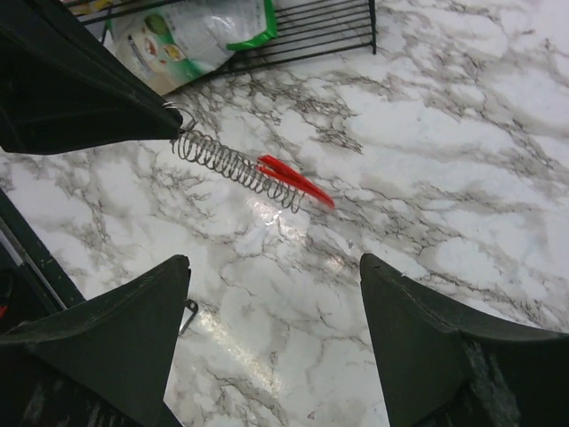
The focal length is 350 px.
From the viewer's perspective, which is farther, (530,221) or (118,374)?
(530,221)

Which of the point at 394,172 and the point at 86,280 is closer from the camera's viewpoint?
the point at 394,172

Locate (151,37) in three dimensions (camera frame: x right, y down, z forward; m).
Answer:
(-0.182, -0.239, 0.465)

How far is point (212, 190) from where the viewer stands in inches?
18.65

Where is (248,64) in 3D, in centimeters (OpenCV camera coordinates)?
(-5.8, -23.0, 52.9)

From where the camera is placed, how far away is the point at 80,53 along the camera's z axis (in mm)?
157

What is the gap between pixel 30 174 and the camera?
57.6 centimetres

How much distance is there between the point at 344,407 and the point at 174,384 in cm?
19.5

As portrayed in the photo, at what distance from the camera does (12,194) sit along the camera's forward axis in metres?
0.573

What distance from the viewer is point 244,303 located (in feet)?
1.348

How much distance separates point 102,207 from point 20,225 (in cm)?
15.6

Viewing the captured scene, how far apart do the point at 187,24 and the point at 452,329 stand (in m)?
0.497

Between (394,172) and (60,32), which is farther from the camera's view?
(394,172)

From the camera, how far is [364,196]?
1.366 ft

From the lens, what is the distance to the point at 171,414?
0.391m

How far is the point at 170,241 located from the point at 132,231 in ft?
0.212

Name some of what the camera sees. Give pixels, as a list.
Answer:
- keyring [233,165]

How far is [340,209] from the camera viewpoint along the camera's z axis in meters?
0.418
